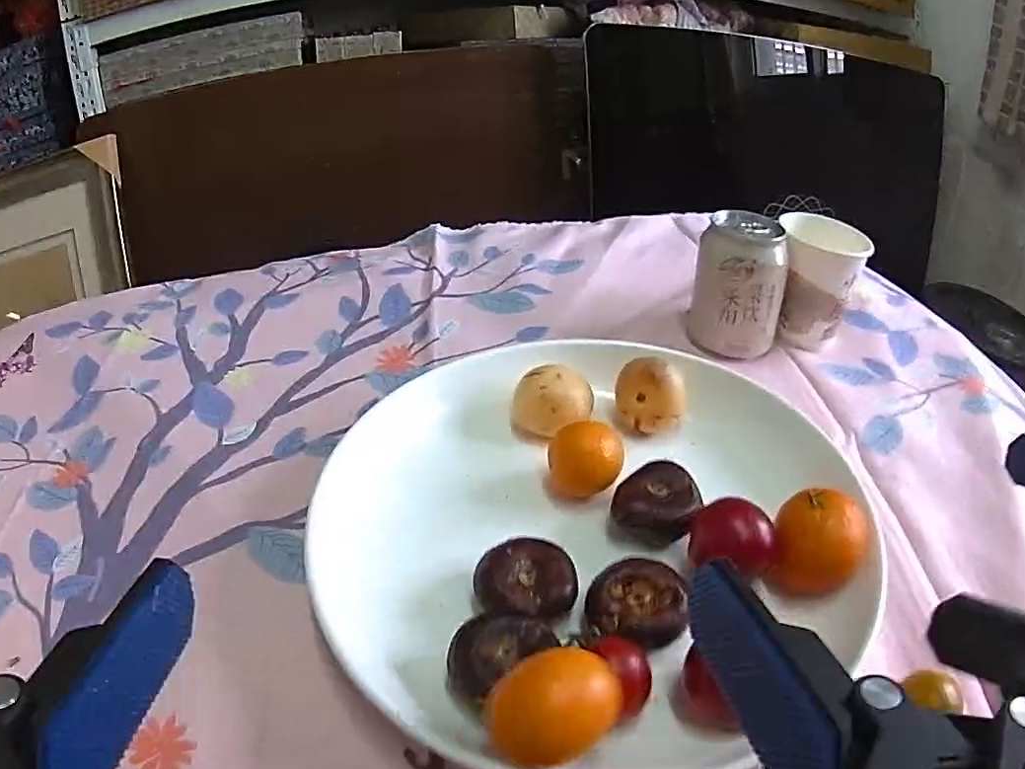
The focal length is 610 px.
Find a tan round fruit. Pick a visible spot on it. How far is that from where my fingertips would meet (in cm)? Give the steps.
Where the fingertips would meet: pixel (437, 555), depth: about 13.1 cm
Tan round fruit: pixel (549, 394), depth: about 31.0 cm
Ahead = object depth - fingertip depth = 31.0 - 13.1 = 17.9 cm
Right of the fingertips: about 5.7 cm
Down from the fingertips: about -3.6 cm
Total distance = sqrt(ahead^2 + right^2 + down^2) = sqrt(17.9^2 + 5.7^2 + (-3.6)^2) = 19.1 cm
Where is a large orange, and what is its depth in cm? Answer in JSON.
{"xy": [823, 528], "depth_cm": 21.0}
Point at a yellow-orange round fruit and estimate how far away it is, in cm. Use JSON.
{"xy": [559, 697], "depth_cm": 15.9}
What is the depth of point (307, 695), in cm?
21.7
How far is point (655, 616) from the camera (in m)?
0.21
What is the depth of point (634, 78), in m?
0.93
